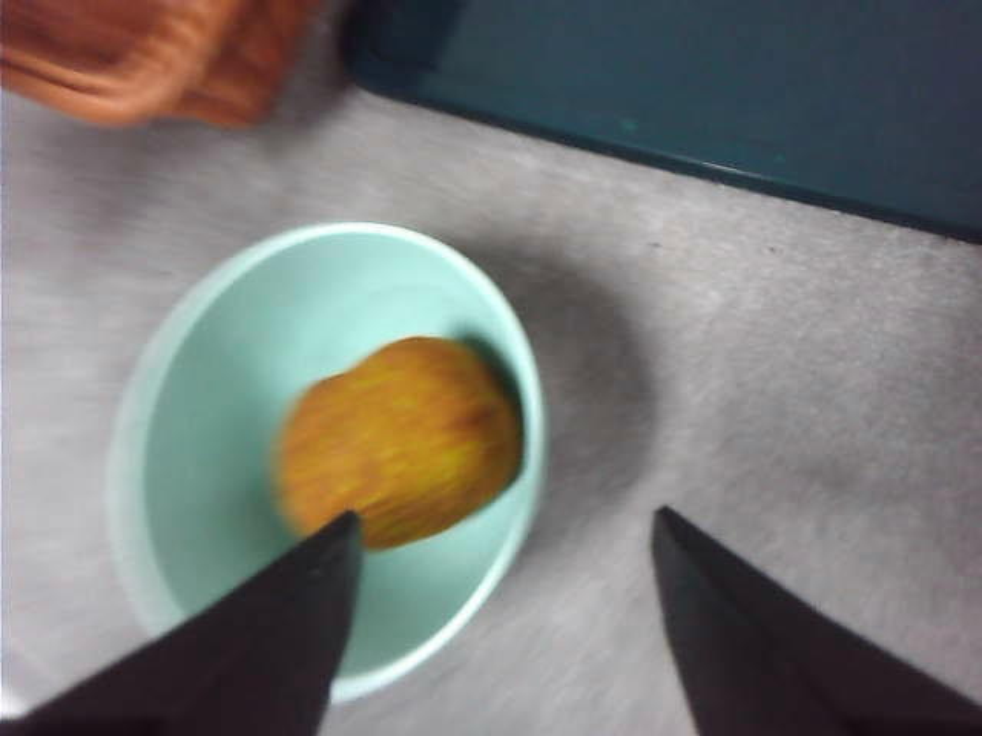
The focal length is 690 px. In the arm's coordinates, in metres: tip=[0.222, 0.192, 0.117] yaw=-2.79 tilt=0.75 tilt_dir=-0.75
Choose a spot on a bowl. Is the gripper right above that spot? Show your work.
Bowl: at (201, 416)
Going straight down, the gripper lands at: (622, 548)
Gap right in the image ~ -0.113 m
Gap up in the image ~ 0.036 m
Image right, in the arm's axes = (cos(yaw), sin(yaw)) = (cos(-2.79), sin(-2.79)) = (-0.939, -0.344)
Image up, in the arm's axes = (-sin(yaw), cos(yaw)) = (0.344, -0.939)
Move = gap right * image right + gap up * image up = -0.113 * (-0.939, -0.344) + 0.036 * (0.344, -0.939) = (0.118, 0.005) m
Goal = tip + move = (0.222, 0.192) + (0.118, 0.005) = (0.340, 0.197) m
Distance to move = sqrt(0.118**2 + 0.005**2) = 0.118 m
Lined up (within 0.02 m)? 0.118 >= 0.02, so no
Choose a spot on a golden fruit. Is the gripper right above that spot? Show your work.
Golden fruit: at (402, 442)
Going straight down, the gripper lands at: (622, 548)
Gap right in the image ~ -0.045 m
Gap up in the image ~ 0.025 m
Image right, in the arm's axes = (cos(yaw), sin(yaw)) = (cos(-2.79), sin(-2.79)) = (-0.939, -0.344)
Image up, in the arm's axes = (-sin(yaw), cos(yaw)) = (0.344, -0.939)
Move = gap right * image right + gap up * image up = -0.045 * (-0.939, -0.344) + 0.025 * (0.344, -0.939) = (0.051, -0.008) m
Goal = tip + move = (0.222, 0.192) + (0.051, -0.008) = (0.273, 0.184) m
Distance to move = sqrt(0.051**2 + (-0.008)**2) = 0.052 m
Lined up (within 0.02 m)? 0.052 >= 0.02, so no
